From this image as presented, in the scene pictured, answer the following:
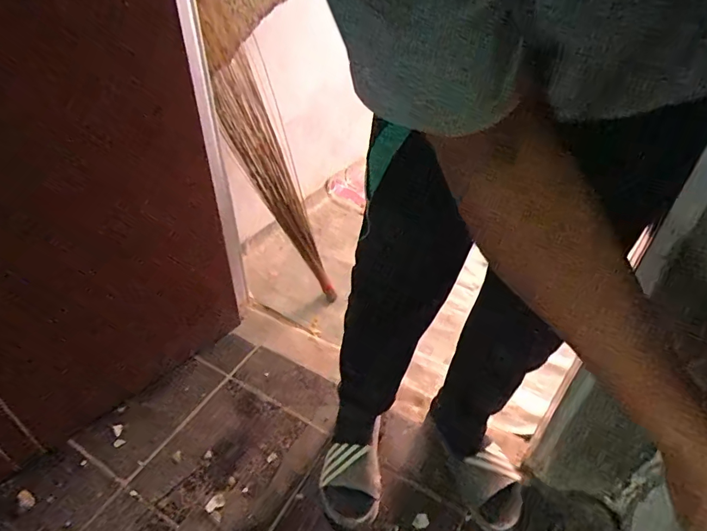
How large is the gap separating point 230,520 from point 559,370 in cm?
81.3

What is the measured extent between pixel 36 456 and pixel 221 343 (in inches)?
18.06

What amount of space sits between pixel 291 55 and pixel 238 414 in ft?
3.454

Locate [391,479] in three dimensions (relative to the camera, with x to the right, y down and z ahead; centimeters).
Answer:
(8.0, 45.1, 91.0)

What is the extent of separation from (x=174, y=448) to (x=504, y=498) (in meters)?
0.718

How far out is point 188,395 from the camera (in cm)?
105.3

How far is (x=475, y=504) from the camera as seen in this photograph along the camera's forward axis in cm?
87.4

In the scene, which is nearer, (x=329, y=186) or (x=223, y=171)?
(x=223, y=171)

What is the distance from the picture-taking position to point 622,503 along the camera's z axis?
2.685 ft

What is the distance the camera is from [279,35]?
1271 mm

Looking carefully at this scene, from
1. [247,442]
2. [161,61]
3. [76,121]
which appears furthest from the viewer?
[247,442]

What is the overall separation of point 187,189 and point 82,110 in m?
0.407

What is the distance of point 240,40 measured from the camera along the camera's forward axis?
1130 mm

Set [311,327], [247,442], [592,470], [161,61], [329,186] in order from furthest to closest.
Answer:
[329,186]
[311,327]
[247,442]
[592,470]
[161,61]

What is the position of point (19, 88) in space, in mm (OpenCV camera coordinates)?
(-253, -134, 327)

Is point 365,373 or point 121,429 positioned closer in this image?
point 365,373

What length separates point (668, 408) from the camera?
318mm

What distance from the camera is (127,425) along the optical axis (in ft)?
3.263

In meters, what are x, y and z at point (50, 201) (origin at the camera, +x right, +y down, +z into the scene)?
(-0.333, -0.070, 0.475)

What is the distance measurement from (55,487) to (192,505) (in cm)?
28.0

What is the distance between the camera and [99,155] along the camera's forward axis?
547mm

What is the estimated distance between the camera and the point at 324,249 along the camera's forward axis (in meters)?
1.724

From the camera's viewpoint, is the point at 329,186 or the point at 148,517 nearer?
the point at 148,517
